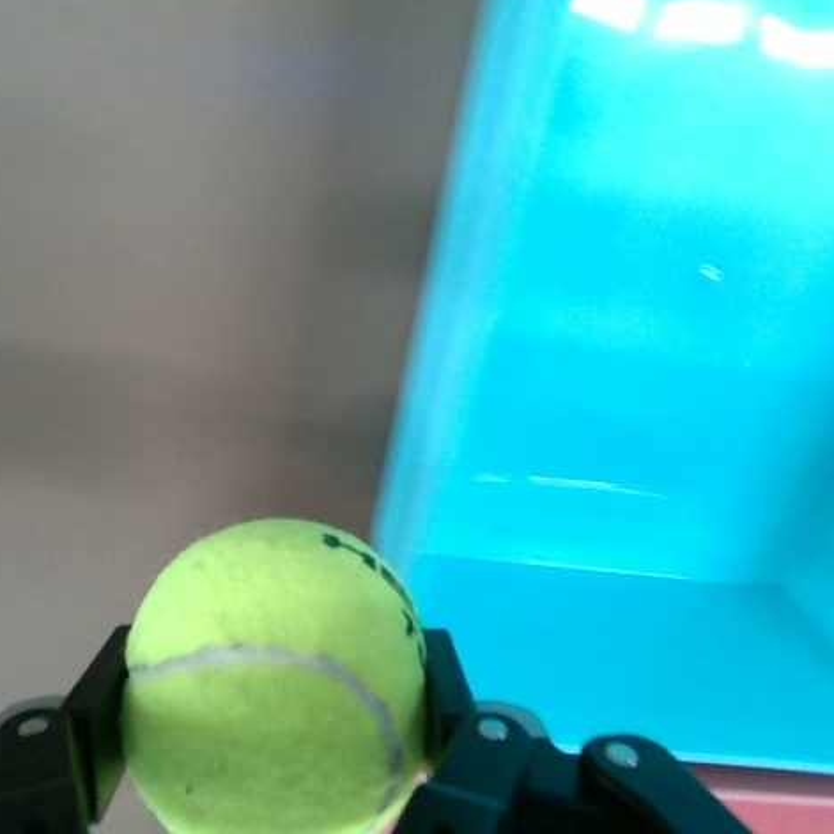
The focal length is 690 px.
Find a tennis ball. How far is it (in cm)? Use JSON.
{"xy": [275, 691], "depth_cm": 12.0}
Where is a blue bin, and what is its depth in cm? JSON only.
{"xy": [636, 501], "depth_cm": 33.6}
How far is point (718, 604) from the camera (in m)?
0.344
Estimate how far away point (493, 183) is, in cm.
26.0
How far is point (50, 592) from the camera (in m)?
0.328
